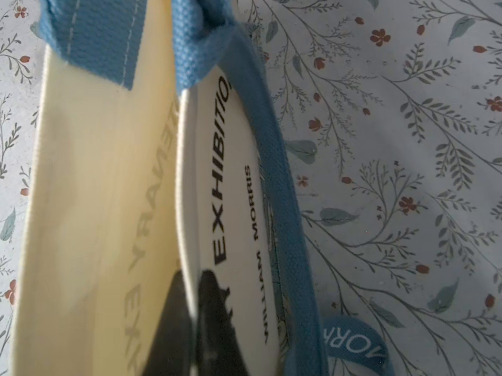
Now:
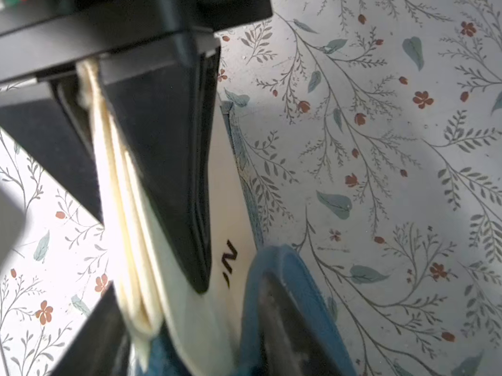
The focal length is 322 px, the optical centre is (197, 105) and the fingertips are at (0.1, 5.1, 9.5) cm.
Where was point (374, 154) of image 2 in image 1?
[335, 96]
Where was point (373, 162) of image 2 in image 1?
[335, 104]
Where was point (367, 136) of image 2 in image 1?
[328, 79]
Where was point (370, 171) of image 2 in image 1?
[333, 113]
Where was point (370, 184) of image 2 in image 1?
[334, 126]
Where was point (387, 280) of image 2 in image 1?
[357, 220]
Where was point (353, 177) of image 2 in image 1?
[316, 121]
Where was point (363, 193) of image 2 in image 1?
[327, 136]
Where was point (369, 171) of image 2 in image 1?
[332, 113]
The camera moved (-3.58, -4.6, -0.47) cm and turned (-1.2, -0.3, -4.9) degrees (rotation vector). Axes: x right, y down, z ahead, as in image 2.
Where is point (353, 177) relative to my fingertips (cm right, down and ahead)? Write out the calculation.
Same point in image 1: (316, 121)
Lens distortion: small, but non-square pixels can throw off triangulation
Depth: about 30.1 cm
Right of the camera: about 14.6 cm
Down from the camera: about 6.3 cm
From the fingertips = (right, down, depth) - fingertips = (14.6, 6.3, 30.1) - (0.1, 5.1, 9.5) = (14.5, 1.2, 20.6) cm
Between the fingers? no
